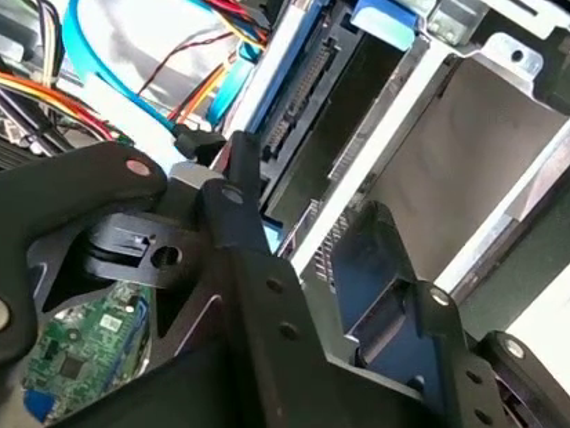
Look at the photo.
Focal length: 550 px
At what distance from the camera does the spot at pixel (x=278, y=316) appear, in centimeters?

Maybe 8.4 cm.

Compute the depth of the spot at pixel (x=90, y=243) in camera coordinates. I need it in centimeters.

Depth: 9.9 cm.

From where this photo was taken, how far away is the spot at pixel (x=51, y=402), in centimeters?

About 40.4 cm from the camera.

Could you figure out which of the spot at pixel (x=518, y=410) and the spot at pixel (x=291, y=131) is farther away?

The spot at pixel (x=291, y=131) is more distant.

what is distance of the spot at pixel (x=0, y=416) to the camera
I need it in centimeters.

Roughly 6.4 cm from the viewpoint.

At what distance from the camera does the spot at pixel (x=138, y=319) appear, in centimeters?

It's roughly 36.7 cm from the lens.

